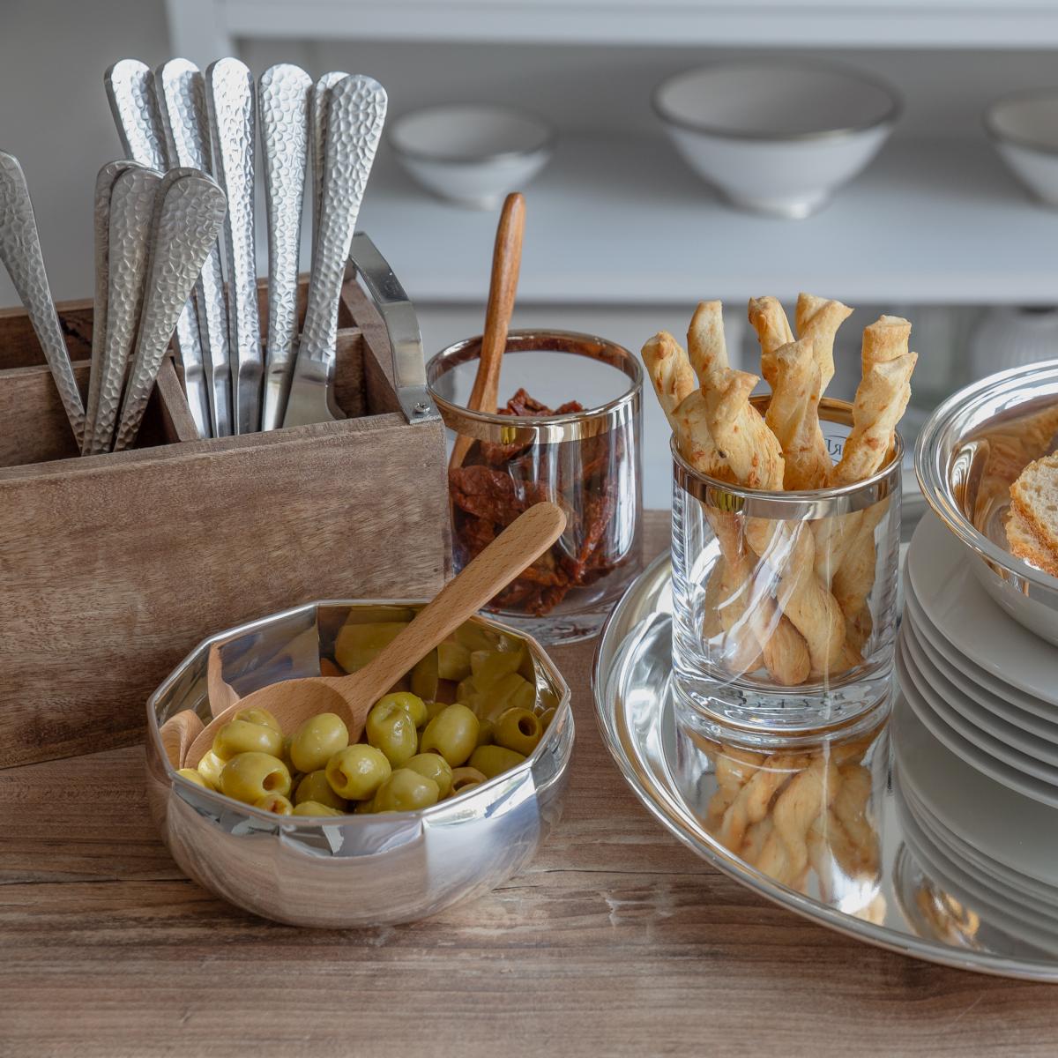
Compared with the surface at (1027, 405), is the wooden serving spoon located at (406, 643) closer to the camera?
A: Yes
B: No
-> A
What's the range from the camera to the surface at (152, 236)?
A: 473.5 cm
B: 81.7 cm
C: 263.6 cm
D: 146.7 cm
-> B
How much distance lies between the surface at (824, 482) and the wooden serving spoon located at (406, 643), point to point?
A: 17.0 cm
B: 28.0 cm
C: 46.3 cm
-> A
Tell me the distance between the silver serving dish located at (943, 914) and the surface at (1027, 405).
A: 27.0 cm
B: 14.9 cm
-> A
